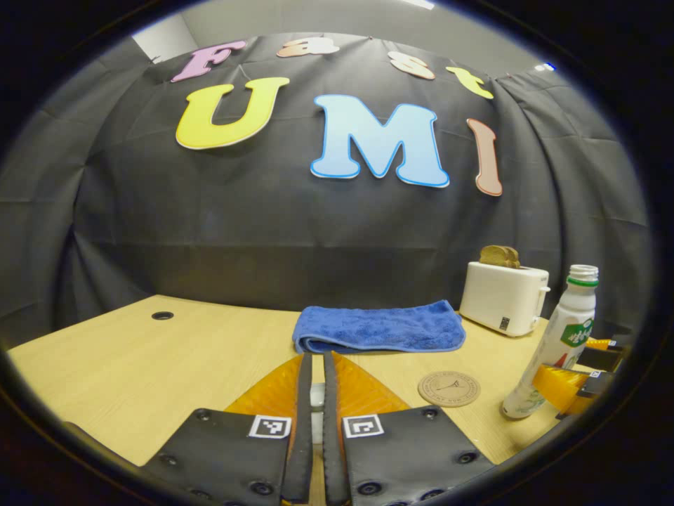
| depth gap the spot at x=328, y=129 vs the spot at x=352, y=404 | 521 mm |
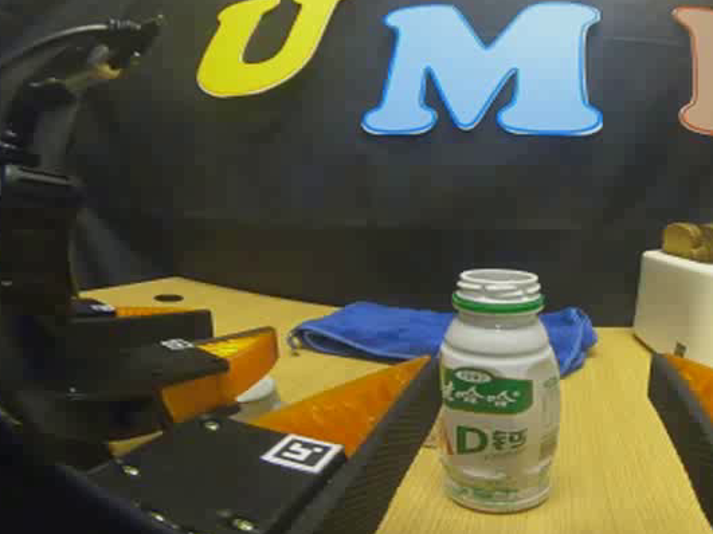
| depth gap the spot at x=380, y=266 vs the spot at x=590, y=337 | 216 mm |
